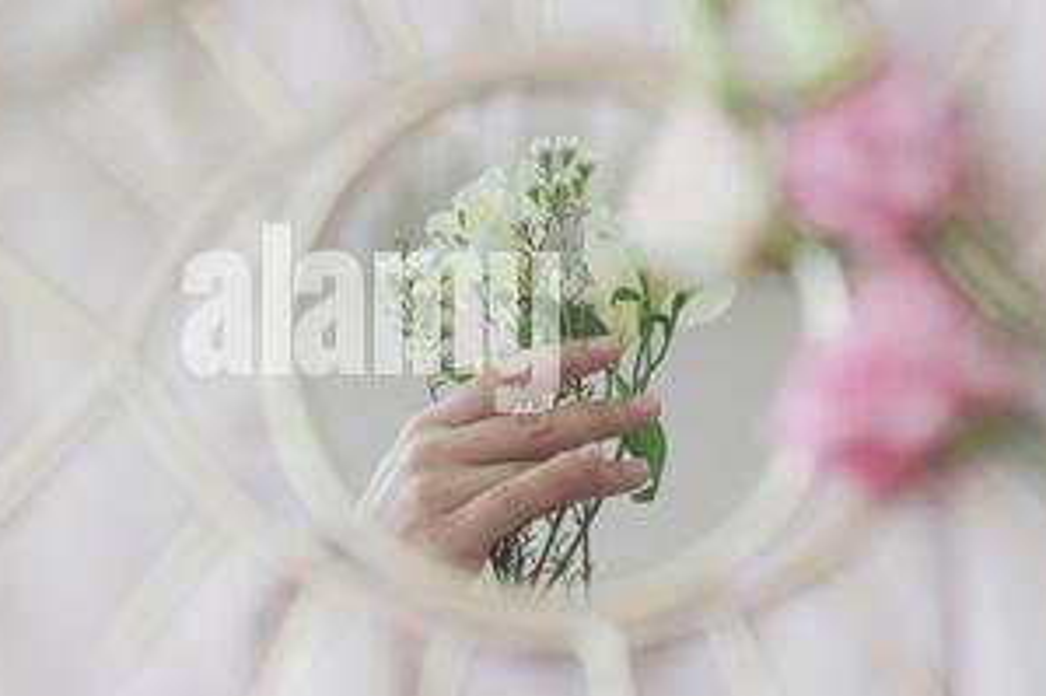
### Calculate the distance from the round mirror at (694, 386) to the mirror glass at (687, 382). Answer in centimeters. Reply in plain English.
From the round mirror at (694, 386) to the mirror glass at (687, 382) it is 0.3 cm.

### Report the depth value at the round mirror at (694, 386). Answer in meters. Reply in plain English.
Measured from the camera, the round mirror at (694, 386) is 1.260 m away.

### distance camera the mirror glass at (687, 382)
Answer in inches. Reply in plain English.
The mirror glass at (687, 382) appears at a camera distance of 49.6 in.

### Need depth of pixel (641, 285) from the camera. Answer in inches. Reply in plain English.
Relative to the camera, pixel (641, 285) sits at a depth of 49.8 in.

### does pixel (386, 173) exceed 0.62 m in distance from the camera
yes

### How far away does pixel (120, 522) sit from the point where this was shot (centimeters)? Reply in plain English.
The range from the camera to pixel (120, 522) is 126.1 cm.

